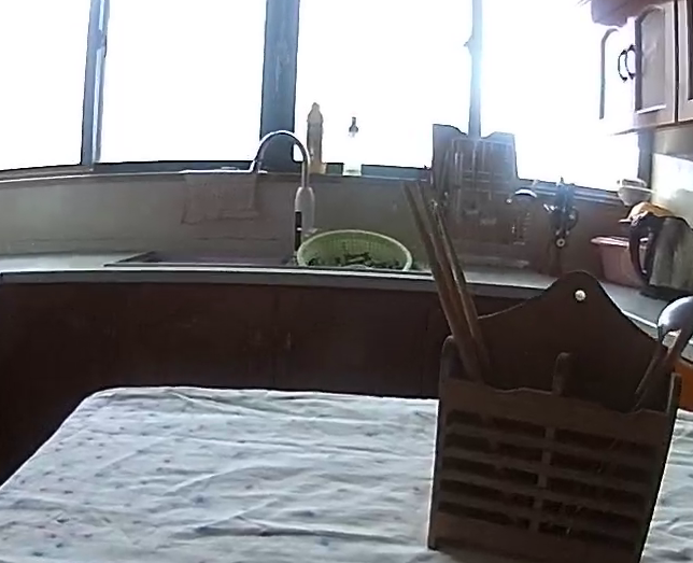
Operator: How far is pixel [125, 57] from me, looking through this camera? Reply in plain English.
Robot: In camera coordinates, pixel [125, 57] has a depth of 2220 mm.
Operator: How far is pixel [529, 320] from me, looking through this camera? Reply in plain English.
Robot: In camera coordinates, pixel [529, 320] has a depth of 435 mm.
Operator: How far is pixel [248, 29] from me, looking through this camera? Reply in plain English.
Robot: In camera coordinates, pixel [248, 29] has a depth of 2221 mm.
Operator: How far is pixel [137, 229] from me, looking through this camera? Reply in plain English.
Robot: In camera coordinates, pixel [137, 229] has a depth of 2068 mm.
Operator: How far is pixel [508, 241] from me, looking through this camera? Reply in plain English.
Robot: In camera coordinates, pixel [508, 241] has a depth of 1923 mm.
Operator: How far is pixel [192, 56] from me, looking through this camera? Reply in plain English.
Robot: In camera coordinates, pixel [192, 56] has a depth of 2226 mm.
